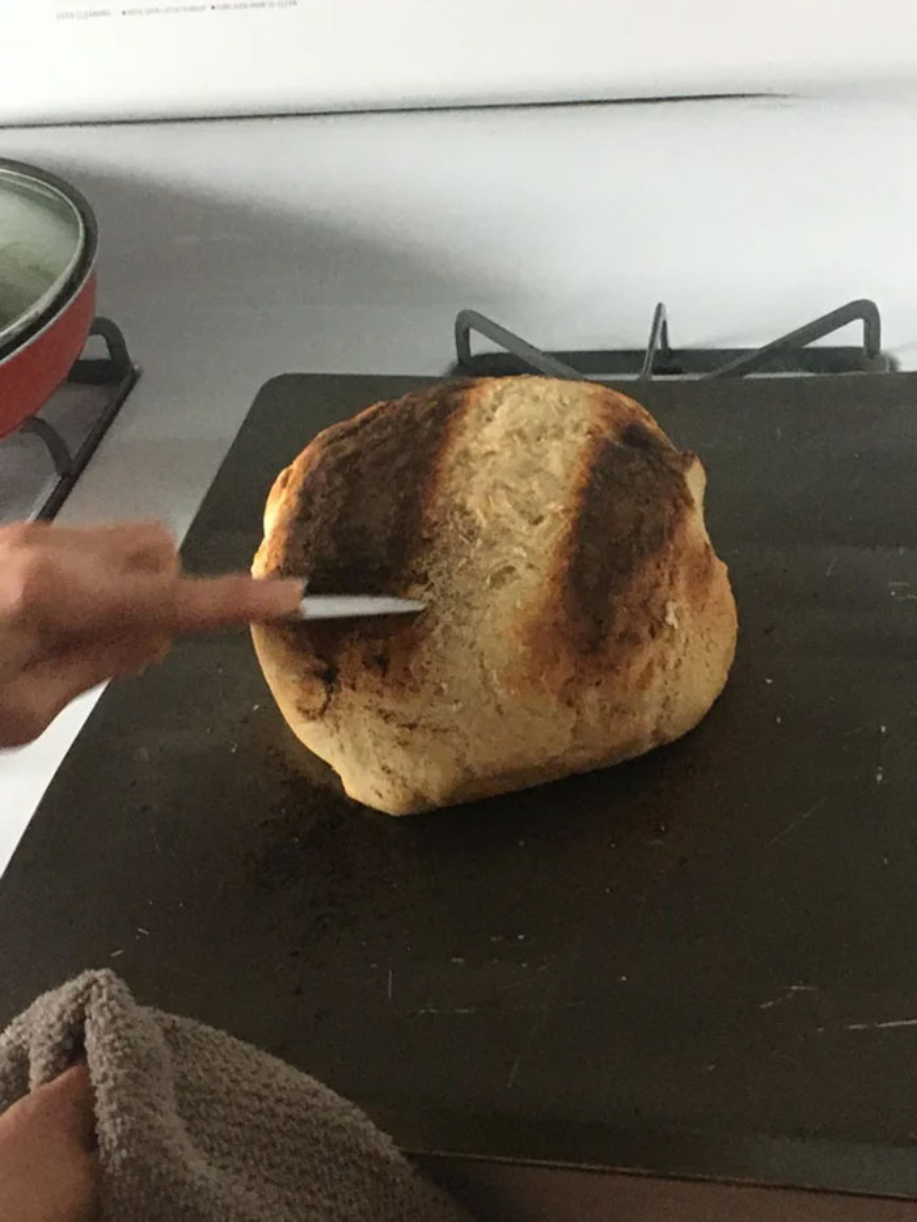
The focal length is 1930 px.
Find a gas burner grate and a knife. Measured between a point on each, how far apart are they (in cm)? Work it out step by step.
Gas burner grate: pixel (680, 360), depth: about 114.0 cm
Knife: pixel (355, 607), depth: about 86.6 cm
Offset in the image plane: about 23.0 cm
Depth offset = 114.0 - 86.6 = 27.4 cm
Distance = sqrt(offset in the image plane^2 + depth offset^2) = sqrt(23.0^2 + 27.4^2) = 35.8 cm
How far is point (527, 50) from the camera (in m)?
0.984
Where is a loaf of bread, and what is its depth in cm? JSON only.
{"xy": [497, 586], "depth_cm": 87.2}
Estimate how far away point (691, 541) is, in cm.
90.0
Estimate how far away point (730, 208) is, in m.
1.074
